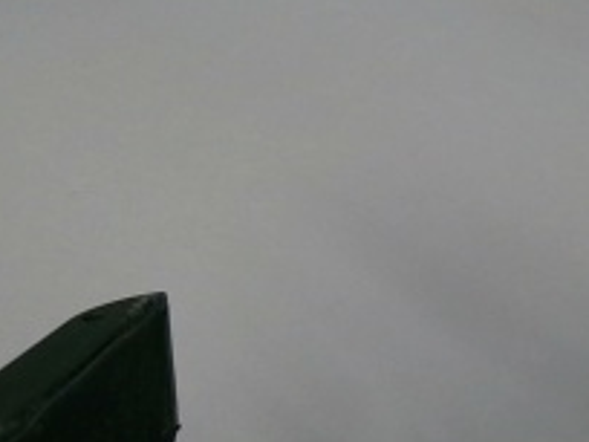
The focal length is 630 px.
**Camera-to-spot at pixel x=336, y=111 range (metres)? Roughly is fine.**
about 0.23 metres

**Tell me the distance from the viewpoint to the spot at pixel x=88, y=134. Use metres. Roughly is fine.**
about 0.25 metres

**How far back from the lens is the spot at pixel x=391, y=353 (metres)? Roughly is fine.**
about 0.16 metres

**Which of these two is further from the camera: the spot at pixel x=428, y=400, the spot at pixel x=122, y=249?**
the spot at pixel x=122, y=249

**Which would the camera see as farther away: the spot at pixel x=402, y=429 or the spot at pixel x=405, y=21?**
the spot at pixel x=405, y=21

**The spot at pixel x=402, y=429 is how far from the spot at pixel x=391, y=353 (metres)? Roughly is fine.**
about 0.02 metres

